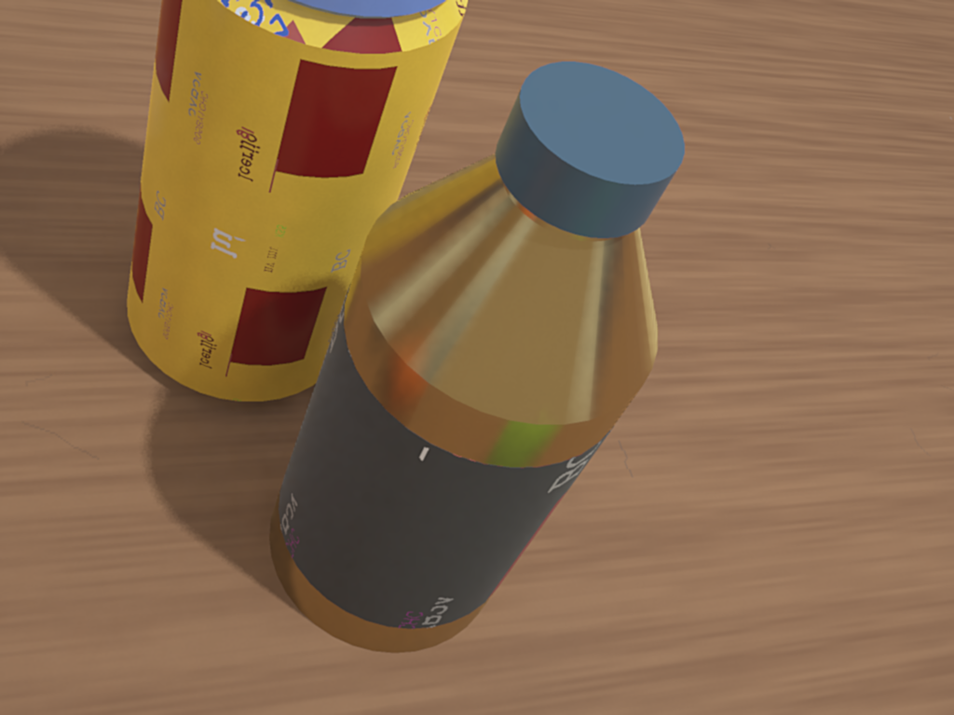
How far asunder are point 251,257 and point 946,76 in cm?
42.6

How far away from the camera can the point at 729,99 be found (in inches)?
19.15

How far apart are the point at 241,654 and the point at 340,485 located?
6.1 centimetres

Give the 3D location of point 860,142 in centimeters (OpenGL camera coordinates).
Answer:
(16.9, 9.5, -49.7)

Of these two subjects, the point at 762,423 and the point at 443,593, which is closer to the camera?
the point at 443,593

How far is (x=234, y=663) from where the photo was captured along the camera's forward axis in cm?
27.1

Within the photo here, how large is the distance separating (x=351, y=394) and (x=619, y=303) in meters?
0.06

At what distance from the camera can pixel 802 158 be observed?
47.6cm

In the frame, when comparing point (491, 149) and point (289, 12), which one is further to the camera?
point (491, 149)

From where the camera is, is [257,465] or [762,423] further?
[762,423]

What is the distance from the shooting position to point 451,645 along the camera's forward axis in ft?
0.95

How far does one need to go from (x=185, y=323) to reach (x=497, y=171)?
12.0 cm

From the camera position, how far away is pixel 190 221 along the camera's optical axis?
0.26 metres

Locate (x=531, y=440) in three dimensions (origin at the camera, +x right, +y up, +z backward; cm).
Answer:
(1.0, -1.6, -21.1)

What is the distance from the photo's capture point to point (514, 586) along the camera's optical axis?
307mm

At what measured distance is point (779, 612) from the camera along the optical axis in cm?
33.0

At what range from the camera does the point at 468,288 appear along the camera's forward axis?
0.20m
